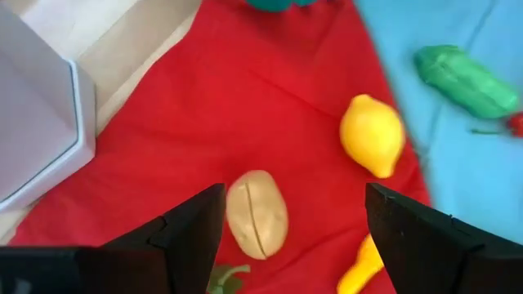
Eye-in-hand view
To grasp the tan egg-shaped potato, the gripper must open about 1.5 inches.
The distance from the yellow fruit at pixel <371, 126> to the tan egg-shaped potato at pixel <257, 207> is 3.9 inches.
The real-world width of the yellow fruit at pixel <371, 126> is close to 1.8 inches.
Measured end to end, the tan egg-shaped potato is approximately 2.0 inches.
